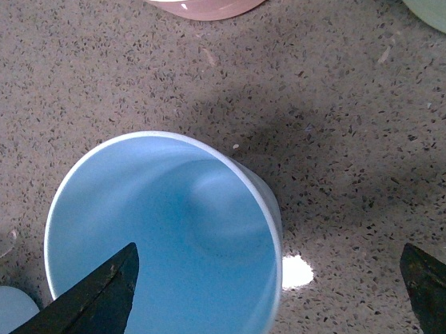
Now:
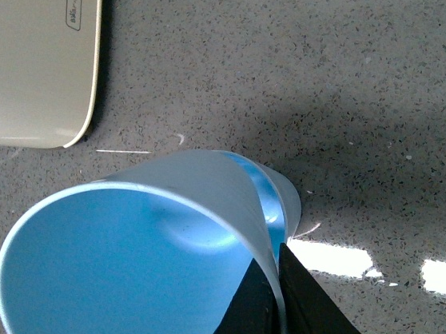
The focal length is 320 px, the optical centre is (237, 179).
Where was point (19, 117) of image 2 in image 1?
out of view
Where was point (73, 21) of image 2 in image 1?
out of view
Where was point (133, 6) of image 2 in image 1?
out of view
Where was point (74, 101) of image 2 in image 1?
out of view
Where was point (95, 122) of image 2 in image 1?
out of view
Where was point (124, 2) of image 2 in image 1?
out of view
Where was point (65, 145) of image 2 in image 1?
out of view
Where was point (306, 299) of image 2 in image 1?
on the gripper
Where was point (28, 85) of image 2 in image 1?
out of view
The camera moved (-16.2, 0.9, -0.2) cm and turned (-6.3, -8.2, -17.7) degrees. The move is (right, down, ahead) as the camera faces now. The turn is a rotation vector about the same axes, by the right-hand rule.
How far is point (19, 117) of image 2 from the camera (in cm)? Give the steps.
Same point in image 1: out of view, so can't triangulate
Depth ≈ 24.1 cm
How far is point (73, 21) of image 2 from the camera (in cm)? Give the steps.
Same point in image 1: out of view, so can't triangulate
Depth ≈ 26.2 cm
